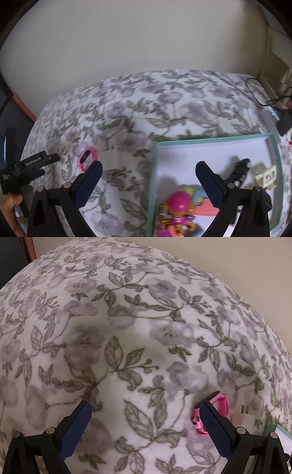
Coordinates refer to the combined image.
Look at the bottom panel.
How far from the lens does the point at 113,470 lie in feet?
0.396

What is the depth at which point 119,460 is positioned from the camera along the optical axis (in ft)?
0.419

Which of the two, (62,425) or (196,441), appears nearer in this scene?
(62,425)

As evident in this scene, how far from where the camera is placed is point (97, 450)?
12.9 cm

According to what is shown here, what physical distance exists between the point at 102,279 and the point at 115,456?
1.024ft

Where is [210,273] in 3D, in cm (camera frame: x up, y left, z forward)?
(25.3, -19.5, 32.3)

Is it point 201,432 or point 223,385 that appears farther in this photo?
point 223,385

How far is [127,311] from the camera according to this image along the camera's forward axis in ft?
0.702

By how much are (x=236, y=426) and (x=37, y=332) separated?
353mm

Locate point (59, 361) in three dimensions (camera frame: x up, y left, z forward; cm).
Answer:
(-0.6, 12.3, 16.5)

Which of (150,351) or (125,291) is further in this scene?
(125,291)

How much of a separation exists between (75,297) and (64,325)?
0.224ft

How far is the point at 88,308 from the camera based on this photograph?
0.207m

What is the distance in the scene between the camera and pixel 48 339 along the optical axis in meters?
0.175

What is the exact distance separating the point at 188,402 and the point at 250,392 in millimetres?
140

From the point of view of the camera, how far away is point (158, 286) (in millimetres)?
253

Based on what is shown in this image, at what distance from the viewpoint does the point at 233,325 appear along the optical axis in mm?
245
